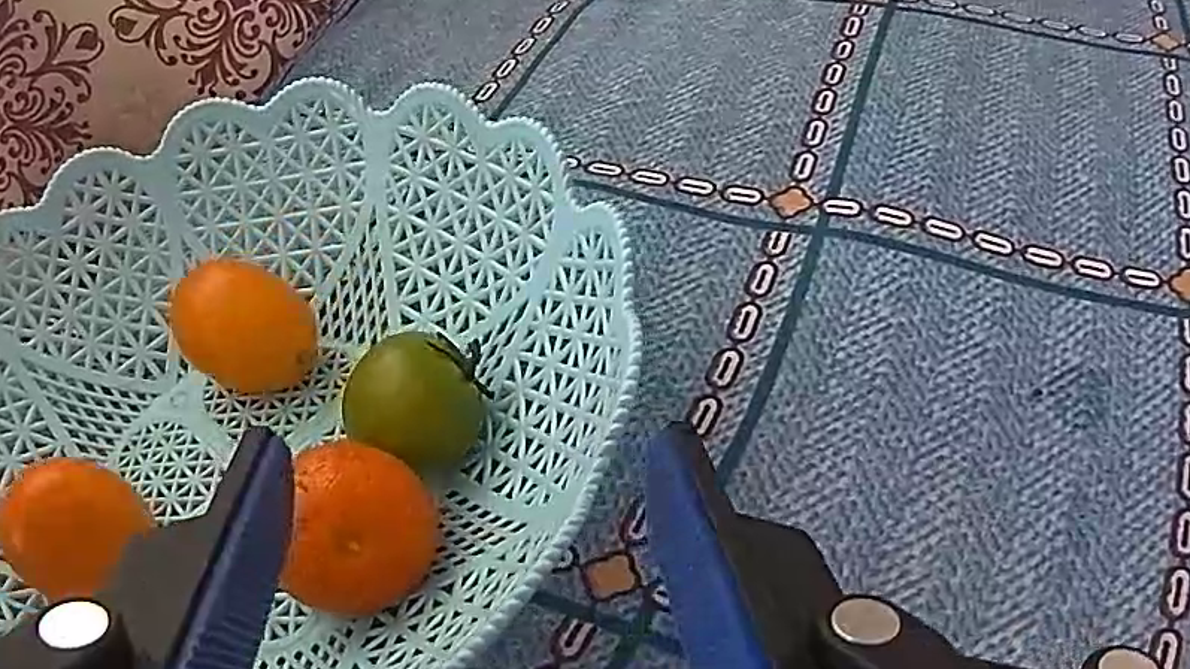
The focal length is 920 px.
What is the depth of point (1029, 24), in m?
0.303
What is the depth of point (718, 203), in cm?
27.6
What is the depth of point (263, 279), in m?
0.251
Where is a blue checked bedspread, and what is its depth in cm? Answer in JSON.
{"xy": [954, 173], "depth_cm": 25.5}
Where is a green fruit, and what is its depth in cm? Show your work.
Position in the image: (415, 402)
Edge pixels: (353, 368), (482, 427)
Size in the image = sqrt((482 - 353)**2 + (427 - 368)**2) = 142 px
Physical size ~ 3.4 cm
Depth = focal length * physical size / size in the image = 920 * 3.4 / 142 = 22.0 cm
